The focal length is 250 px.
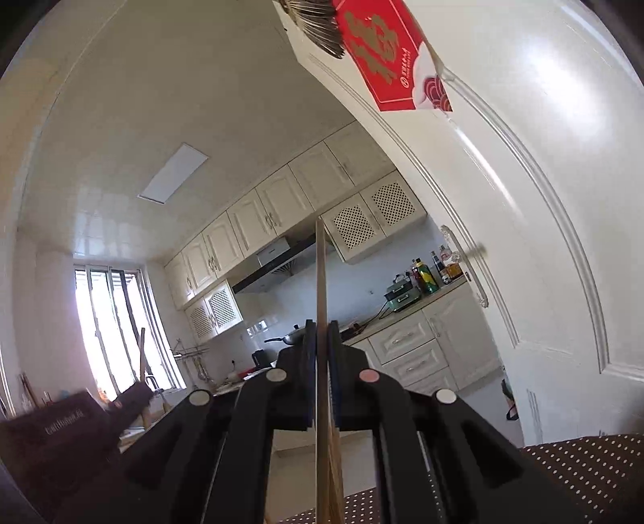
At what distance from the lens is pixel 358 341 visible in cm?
157.2

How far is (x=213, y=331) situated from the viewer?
2.276 m

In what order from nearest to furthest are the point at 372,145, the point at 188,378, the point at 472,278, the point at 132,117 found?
the point at 472,278 → the point at 132,117 → the point at 372,145 → the point at 188,378

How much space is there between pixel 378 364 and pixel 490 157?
1478mm

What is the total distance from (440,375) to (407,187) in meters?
1.374

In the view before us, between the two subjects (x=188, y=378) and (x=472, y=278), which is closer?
(x=472, y=278)

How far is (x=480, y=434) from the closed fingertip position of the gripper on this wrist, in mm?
92

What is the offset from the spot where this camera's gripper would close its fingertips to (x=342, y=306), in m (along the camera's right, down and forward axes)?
(0.177, 0.325, 2.013)

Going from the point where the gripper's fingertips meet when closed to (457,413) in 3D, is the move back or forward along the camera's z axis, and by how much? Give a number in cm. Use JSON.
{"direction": "back", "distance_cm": 6.6}

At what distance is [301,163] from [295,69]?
0.854m

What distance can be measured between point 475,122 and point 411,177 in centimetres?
37.0

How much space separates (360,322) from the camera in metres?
2.075

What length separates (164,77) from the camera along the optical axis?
0.809 m

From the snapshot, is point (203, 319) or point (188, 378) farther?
point (203, 319)

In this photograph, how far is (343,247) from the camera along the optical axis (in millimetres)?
1918

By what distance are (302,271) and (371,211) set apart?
832 mm

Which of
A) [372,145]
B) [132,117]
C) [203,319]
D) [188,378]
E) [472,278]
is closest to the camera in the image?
[472,278]

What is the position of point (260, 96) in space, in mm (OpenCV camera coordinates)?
(-386, -1053, 1278)

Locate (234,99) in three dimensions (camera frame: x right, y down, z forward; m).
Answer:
(-0.532, -0.995, 1.203)

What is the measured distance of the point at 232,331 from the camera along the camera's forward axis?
2424 mm

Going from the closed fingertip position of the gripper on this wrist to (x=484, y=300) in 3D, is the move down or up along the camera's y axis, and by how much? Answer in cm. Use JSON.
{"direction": "down", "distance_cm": 5.3}

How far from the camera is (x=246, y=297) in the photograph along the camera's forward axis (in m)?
2.354

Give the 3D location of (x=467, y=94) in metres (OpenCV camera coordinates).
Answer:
(0.203, -0.237, 0.245)

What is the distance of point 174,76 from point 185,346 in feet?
7.635

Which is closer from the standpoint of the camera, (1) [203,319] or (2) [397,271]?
(2) [397,271]

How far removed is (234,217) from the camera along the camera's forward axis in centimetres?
214.3

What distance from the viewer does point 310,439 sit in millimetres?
1632
